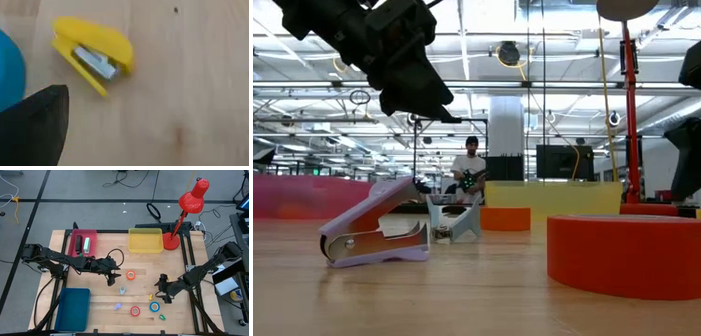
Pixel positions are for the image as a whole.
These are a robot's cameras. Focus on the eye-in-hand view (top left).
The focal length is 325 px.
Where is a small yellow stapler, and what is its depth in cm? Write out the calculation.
Position in the image: (93, 54)
Endpoints: (64, 17), (121, 73)
Size in pixels = √((121 − 64)² + (73 − 17)²) = 80 px
Physical size ≈ 3.6 cm
Distance = focal length × physical size / size in pixels = 325 × 3.6 / 80 = 14.6 cm
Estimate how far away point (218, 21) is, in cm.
15.9
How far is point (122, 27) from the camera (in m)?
0.16
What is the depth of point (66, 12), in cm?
16.4
